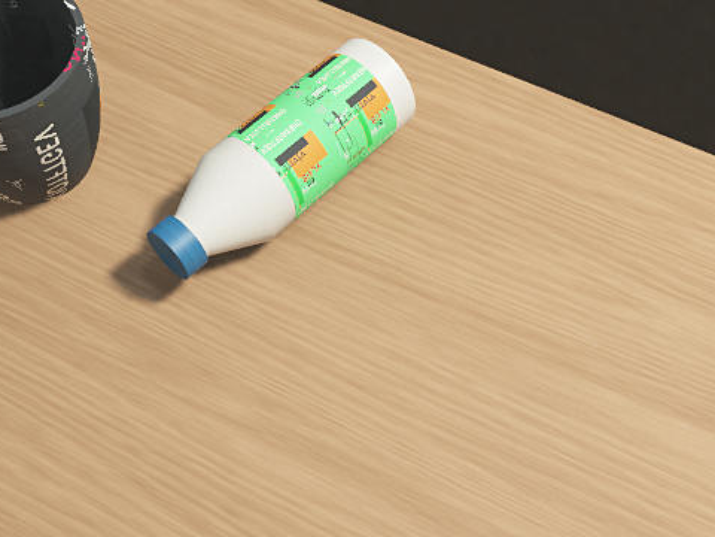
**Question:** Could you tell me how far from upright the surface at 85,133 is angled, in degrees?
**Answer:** 8 deg

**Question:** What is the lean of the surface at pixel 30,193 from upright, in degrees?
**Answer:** 17 deg

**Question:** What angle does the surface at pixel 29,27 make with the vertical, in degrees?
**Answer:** 5 deg

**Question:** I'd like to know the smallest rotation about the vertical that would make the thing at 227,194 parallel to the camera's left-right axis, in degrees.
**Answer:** 47 deg

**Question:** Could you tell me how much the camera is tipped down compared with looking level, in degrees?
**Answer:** 61 deg

